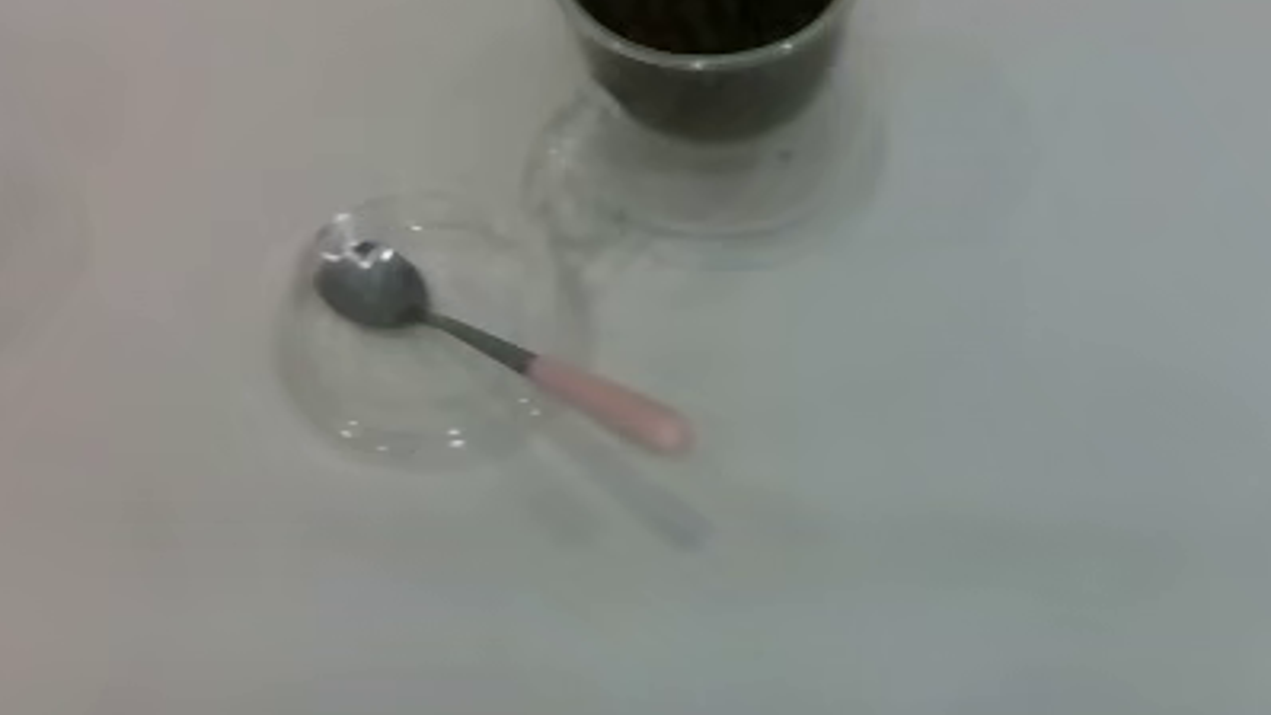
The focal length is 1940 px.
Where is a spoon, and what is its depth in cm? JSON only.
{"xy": [368, 279], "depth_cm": 55.3}
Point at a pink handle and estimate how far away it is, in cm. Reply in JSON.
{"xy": [640, 419], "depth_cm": 53.8}
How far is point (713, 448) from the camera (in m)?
0.537
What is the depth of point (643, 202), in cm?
57.7
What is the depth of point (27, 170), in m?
0.570
